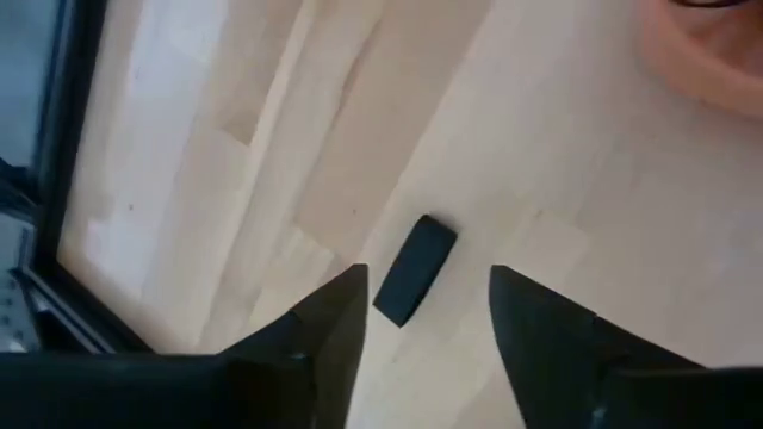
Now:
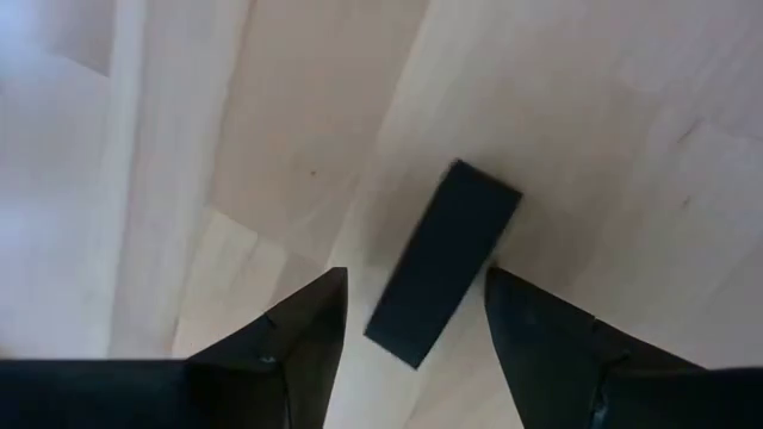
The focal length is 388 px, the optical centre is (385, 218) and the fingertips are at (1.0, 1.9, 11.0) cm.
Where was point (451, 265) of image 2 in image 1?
[422, 267]
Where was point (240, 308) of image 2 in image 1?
[300, 285]
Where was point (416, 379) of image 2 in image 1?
[400, 335]
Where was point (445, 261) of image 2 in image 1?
[419, 264]
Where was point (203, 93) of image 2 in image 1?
[300, 162]
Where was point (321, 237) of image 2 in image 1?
[354, 246]
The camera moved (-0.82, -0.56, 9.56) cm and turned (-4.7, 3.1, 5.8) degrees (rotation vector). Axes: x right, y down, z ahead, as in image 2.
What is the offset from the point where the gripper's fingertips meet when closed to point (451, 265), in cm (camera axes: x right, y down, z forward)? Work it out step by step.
In image 1: (422, 267)
Lens distortion: small
Without the rotation = (422, 267) rotated by (4.7, -3.1, -5.8) degrees = (404, 232)
Disparity in x = 404 − 451 = -47 px
Pixels from centre = 404 − 385 = 19 px
Depth = (focal length × move right − pixels from centre × move ahead) / disparity = (388 × (-0.82) − 19 × 9.56) / (-47) = (-318.16 − 181.64) / (-47) = -499.8 / (-47) = 10.6 cm
Right of the camera = (x − centre x) × depth / focal length = (451 − 385) × 10.6 / 388 = 1.8 cm
Down from the camera = (y − centre y) × depth / focal length = (265 − 218) × 10.6 / 388 = 1.3 cm
From the fingertips = (right, down, depth) − fingertips = (1.8, 1.3, 10.6) − (1.0, 1.9, 11.0) = (0.8, -0.6, -0.4) cm
Would the fingertips close on that exact spot? yes
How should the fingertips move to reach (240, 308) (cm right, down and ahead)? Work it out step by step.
In image 1: (300, 285)
Lens distortion: small
Without the rotation = (300, 285) rotated by (4.7, -3.1, -5.8) degrees = (285, 263)
Disparity in x = 285 − 240 = 45 px
Pixels from centre = 285 − 385 = -100 px
Depth = (focal length × move right − pixels from centre × move ahead) / disparity = (388 × (-0.82) − (-100) × 9.56) / 45 = (-318.16 − (-956)) / 45 = 637.84 / 45 = 14.2 cm
Right of the camera = (x − centre x) × depth / focal length = (240 − 385) × 14.2 / 388 = -5.3 cm
Down from the camera = (y − centre y) × depth / focal length = (308 − 218) × 14.2 / 388 = 3.3 cm
From the fingertips = (right, down, depth) − fingertips = (-5.3, 3.3, 14.2) − (1.0, 1.9, 11.0) = (-6.3, 1.4, 3.2) cm
Would the fingertips close on that exact spot? no
